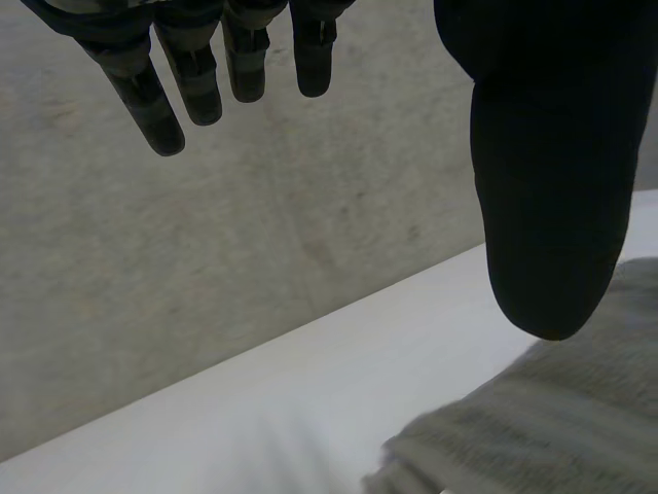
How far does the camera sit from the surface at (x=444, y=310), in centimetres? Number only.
50.7

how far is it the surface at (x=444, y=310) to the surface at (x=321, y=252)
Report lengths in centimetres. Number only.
23.6

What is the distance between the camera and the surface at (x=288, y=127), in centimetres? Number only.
64.0

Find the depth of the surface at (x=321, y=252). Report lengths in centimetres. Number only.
66.6

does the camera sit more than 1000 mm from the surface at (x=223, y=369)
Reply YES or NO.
NO.

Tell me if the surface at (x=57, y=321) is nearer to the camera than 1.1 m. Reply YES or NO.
YES.

